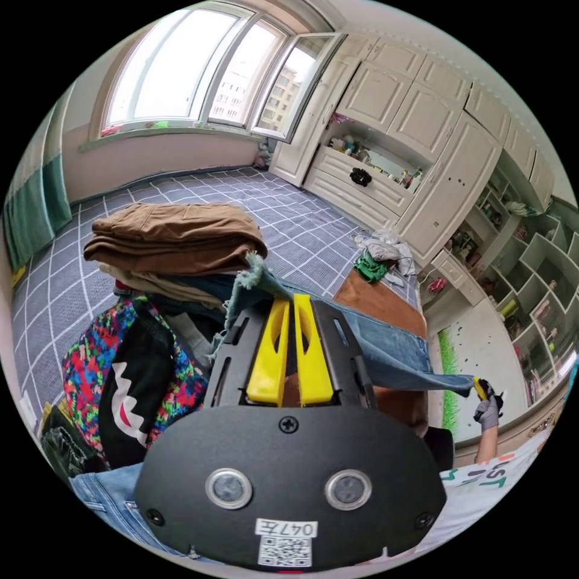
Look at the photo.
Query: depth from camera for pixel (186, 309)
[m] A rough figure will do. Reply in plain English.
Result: The range from the camera to pixel (186, 309) is 0.46 metres.
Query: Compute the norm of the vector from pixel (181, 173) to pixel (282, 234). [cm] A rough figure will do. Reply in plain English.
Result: The actual distance between pixel (181, 173) and pixel (282, 234) is close to 155 centimetres.
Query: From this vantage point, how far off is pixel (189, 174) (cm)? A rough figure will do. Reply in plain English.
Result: The estimated depth of pixel (189, 174) from the camera is 151 centimetres.
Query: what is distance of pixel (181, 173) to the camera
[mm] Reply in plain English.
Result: Seen from the camera, pixel (181, 173) lies at a depth of 1433 millimetres.
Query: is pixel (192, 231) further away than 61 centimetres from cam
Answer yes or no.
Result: no
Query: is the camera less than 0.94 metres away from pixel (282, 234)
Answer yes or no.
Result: no
